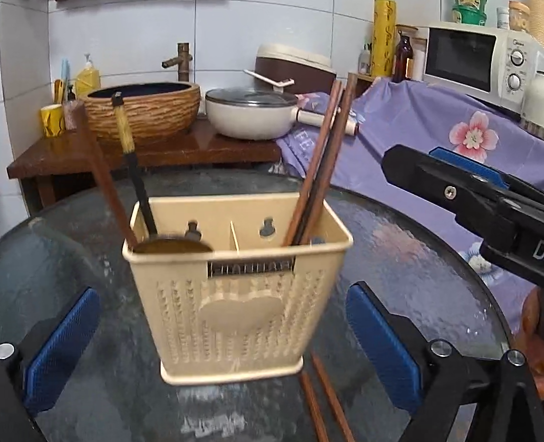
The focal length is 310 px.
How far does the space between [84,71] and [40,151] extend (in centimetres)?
37.5

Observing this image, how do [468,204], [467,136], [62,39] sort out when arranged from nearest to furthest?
[468,204] < [467,136] < [62,39]

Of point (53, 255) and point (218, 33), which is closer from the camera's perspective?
point (53, 255)

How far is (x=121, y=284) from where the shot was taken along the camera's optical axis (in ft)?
1.12

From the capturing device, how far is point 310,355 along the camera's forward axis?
0.29m

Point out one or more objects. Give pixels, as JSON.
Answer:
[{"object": "round glass table", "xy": [64, 261]}]

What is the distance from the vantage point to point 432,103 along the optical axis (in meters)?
0.86

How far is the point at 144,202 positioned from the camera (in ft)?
0.68

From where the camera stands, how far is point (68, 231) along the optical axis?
0.42 meters

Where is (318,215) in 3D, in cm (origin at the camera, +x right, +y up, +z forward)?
(3.6, 0.4, 23.4)

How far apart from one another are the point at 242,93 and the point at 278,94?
0.11 meters

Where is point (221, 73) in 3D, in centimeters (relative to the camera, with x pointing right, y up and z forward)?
(-18.6, 58.5, 110.5)

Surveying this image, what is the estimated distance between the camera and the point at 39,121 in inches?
31.75

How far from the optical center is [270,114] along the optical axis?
31.60 inches

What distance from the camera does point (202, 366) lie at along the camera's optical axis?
0.782 feet

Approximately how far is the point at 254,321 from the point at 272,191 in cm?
42.2

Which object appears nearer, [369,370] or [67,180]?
[369,370]

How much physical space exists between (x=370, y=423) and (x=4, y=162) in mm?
1033
